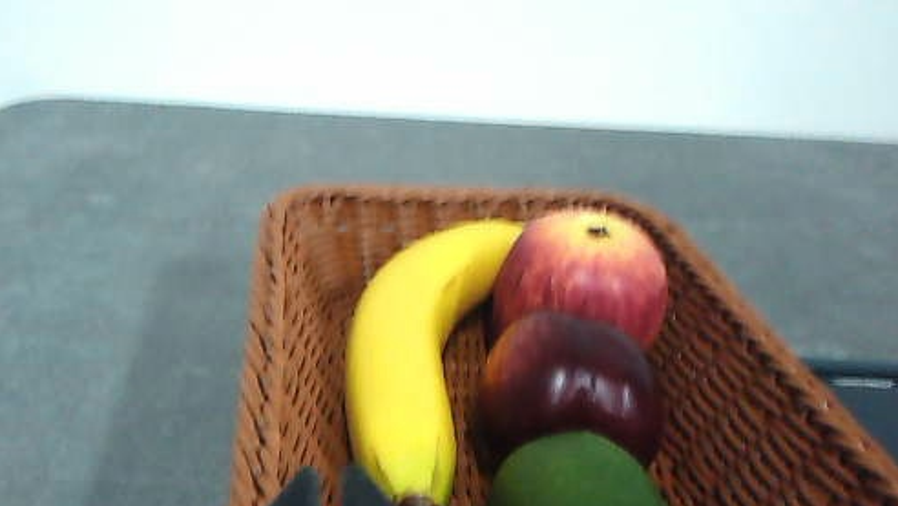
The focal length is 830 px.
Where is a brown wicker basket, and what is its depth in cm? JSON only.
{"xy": [756, 382], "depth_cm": 29.9}
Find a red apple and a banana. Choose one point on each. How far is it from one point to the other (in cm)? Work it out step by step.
Red apple: pixel (583, 273), depth ≈ 32.8 cm
Banana: pixel (404, 355), depth ≈ 30.8 cm
Offset across the image ≈ 7.9 cm
Depth offset = 32.8 - 30.8 = 2.0 cm
Total distance = √(offset across the image² + depth offset²) = √(7.9² + 2.0²) = 8.1 cm
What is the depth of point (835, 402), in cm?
27.4
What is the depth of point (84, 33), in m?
0.701
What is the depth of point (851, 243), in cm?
54.5
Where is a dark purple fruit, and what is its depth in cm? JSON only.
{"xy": [572, 379], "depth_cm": 28.1}
